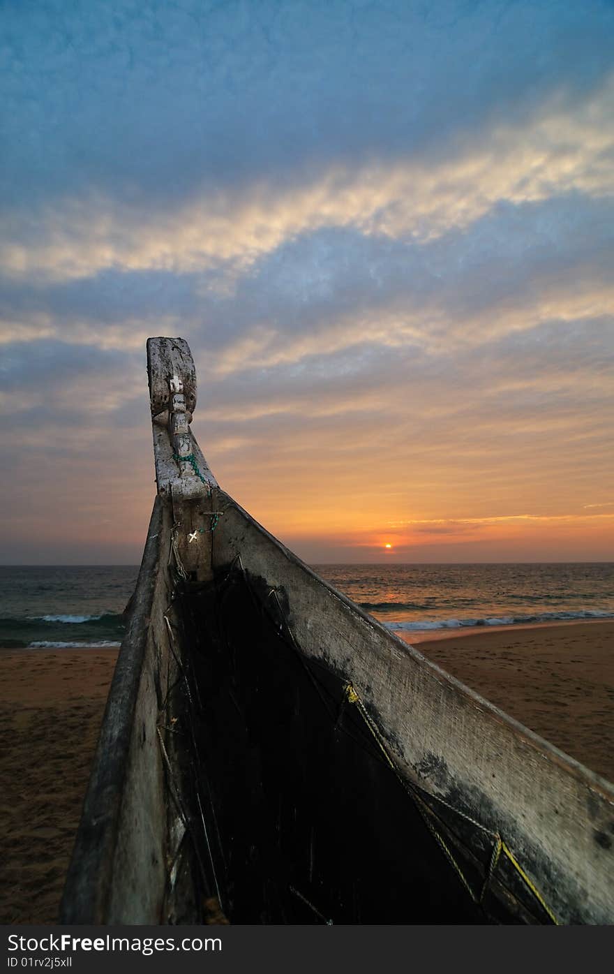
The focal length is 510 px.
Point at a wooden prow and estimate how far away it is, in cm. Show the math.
Pixel: (180, 455)
Opposite edges: (165, 338), (199, 579)
Apparent size = sqrt((199 - 165)^2 + (579 - 338)^2) = 243 px
Physical size: about 85.0 cm
Depth = focal length * physical size / apparent size = 510 * 85.0 / 243 = 178.4 cm
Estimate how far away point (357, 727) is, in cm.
117.2
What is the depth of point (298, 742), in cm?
121.8
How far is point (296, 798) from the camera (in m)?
1.16
